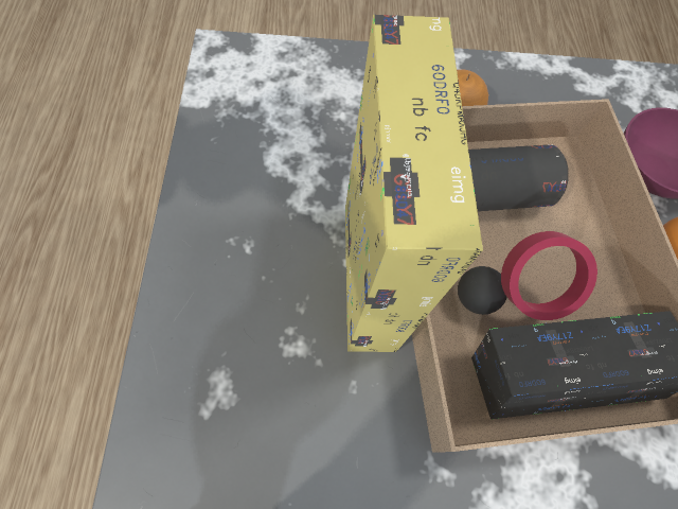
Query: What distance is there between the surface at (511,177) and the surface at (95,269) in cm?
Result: 139.2
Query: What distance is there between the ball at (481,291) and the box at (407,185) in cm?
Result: 27.4
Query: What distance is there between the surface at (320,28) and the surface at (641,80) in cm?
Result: 155.1
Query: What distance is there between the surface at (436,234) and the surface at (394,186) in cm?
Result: 4.0
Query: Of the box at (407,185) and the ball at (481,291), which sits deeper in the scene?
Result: ball
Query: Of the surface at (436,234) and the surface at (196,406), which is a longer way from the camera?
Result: surface at (196,406)
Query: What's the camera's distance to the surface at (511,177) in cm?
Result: 55.3
